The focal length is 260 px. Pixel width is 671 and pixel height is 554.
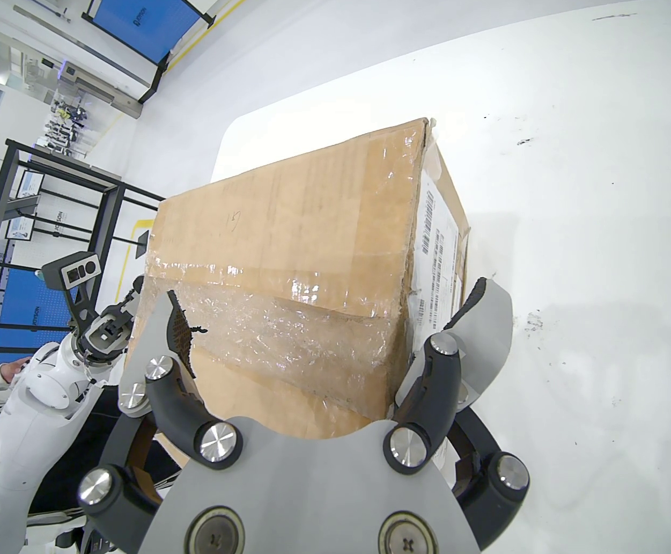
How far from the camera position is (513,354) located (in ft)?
0.717

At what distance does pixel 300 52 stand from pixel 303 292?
6.579 feet

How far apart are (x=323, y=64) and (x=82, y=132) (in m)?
4.225

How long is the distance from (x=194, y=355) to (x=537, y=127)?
364 mm

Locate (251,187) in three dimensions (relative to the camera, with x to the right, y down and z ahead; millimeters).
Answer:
(-67, -67, 190)

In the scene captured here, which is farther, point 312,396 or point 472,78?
point 472,78

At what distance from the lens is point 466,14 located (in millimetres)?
955

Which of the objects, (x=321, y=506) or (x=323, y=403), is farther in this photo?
(x=323, y=403)

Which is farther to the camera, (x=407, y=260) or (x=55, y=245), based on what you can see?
(x=55, y=245)

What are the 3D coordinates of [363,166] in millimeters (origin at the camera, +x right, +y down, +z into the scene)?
(13, -57, 135)

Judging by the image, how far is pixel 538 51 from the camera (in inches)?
9.41

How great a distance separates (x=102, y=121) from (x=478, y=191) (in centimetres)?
528.4

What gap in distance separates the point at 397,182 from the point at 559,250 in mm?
181

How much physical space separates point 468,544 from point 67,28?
4842mm

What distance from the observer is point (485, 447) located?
7.6 cm

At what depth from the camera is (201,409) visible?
0.068 metres

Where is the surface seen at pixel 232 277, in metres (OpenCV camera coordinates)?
(-0.078, 0.001, 0.184)

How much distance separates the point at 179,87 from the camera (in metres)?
2.689

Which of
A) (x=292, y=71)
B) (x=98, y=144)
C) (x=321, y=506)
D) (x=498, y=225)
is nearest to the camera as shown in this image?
(x=321, y=506)

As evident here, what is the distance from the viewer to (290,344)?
0.145 metres

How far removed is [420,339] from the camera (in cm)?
13.1

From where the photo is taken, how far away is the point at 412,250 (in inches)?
4.58

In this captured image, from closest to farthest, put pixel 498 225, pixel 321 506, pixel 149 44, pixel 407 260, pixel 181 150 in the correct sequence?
pixel 321 506, pixel 407 260, pixel 498 225, pixel 181 150, pixel 149 44
